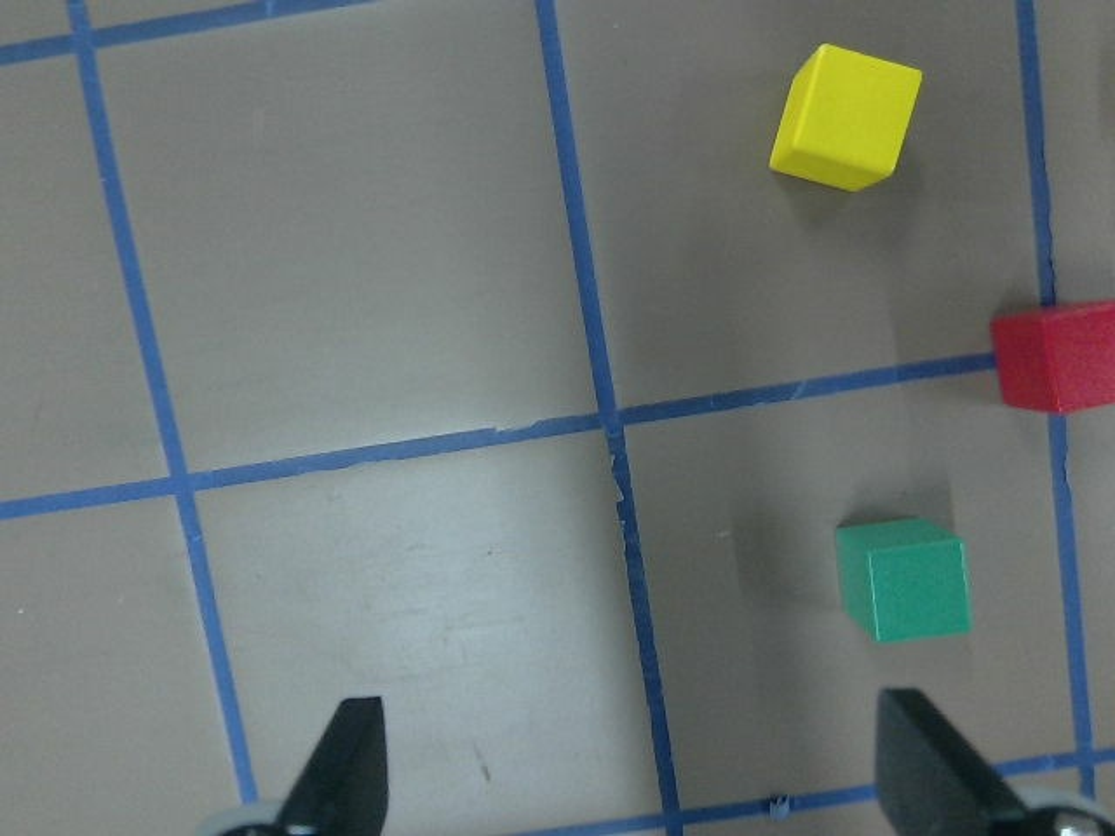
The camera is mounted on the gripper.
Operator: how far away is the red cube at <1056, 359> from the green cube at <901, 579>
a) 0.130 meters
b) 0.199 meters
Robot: a)
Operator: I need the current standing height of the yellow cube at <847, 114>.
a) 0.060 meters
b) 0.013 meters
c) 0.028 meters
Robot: a)
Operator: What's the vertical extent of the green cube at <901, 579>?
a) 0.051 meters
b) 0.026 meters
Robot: a)
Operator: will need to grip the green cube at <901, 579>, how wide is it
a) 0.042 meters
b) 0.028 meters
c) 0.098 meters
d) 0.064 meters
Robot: d)
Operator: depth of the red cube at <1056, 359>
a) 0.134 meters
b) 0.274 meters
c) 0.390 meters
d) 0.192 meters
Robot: c)
